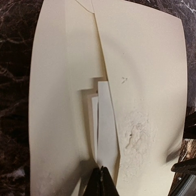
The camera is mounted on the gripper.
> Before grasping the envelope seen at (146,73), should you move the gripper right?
yes
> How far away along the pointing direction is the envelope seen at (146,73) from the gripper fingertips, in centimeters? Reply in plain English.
Along the gripper's pointing direction, the envelope seen at (146,73) lies ahead of the fingertips by 4.2 centimeters.
